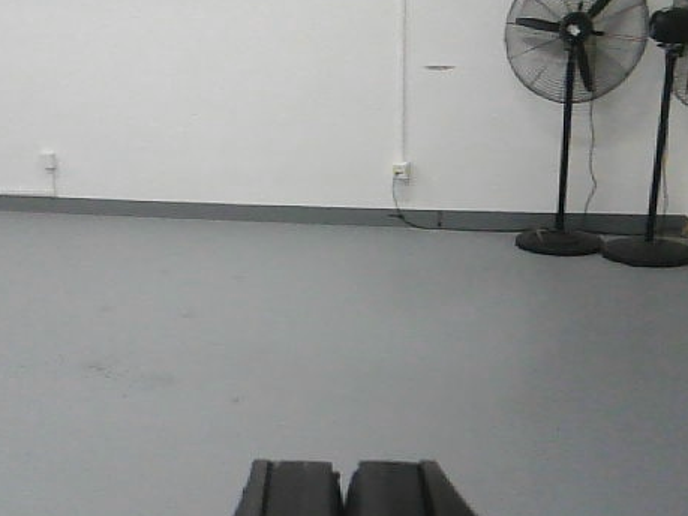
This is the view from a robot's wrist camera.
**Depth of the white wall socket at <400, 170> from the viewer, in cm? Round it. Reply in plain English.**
The white wall socket at <400, 170> sits about 376cm away.

